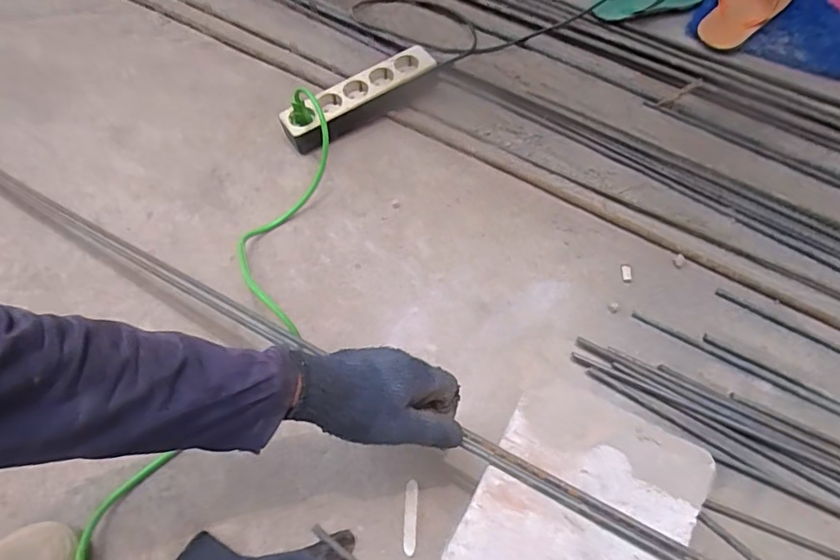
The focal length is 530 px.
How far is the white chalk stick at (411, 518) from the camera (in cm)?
49.8
